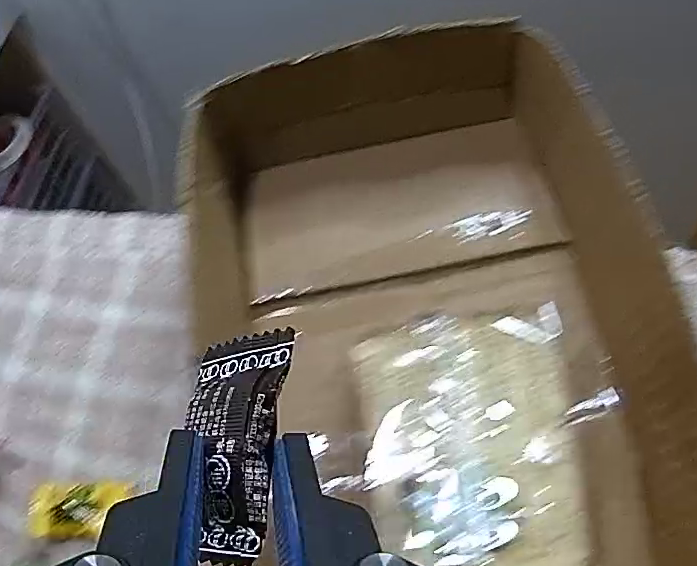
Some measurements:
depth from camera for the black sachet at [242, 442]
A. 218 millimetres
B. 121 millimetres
B.
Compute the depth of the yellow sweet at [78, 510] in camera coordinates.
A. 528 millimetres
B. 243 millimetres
B.
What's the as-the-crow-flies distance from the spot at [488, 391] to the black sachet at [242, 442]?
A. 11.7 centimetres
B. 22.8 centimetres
A.
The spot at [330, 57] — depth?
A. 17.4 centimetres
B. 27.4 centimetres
B.
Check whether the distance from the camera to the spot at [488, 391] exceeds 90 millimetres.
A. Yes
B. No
A.
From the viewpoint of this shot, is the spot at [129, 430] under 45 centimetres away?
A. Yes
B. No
A.
